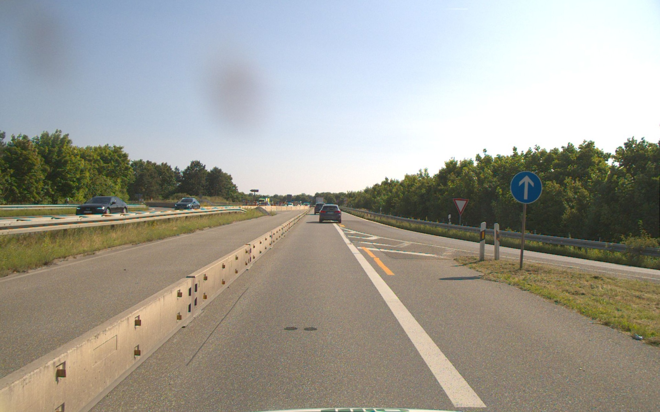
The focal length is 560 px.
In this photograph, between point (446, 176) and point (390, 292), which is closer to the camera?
point (390, 292)

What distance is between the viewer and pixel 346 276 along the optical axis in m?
11.8

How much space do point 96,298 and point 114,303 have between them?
1.80 feet

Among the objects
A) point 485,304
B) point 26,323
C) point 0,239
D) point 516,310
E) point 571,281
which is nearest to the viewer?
point 26,323

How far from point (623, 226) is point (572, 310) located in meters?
21.6

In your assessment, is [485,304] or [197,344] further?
[485,304]

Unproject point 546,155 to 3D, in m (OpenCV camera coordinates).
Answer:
(15.32, -3.28, 40.33)

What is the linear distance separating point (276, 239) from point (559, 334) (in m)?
14.1

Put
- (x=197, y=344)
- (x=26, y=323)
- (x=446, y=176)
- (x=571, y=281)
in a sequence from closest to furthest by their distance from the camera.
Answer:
(x=197, y=344) → (x=26, y=323) → (x=571, y=281) → (x=446, y=176)

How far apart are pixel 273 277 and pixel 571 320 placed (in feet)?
19.2

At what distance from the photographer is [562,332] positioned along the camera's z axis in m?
6.69

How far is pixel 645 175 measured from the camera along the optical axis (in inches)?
1067

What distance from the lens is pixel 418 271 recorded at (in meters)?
12.7

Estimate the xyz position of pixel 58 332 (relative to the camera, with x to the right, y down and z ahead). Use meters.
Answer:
(-3.21, 1.44, 6.44)

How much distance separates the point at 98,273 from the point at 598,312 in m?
9.50

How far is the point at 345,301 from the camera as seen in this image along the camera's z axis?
8.60 m

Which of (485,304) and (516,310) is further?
(485,304)

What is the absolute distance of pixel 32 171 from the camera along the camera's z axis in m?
53.2

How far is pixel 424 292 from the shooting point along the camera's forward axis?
9.63m

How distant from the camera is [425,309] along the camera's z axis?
26.4 feet

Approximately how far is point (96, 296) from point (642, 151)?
2915cm

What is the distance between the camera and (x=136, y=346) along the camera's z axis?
4999 mm

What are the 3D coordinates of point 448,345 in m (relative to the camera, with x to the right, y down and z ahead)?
(1.22, 1.48, 6.01)
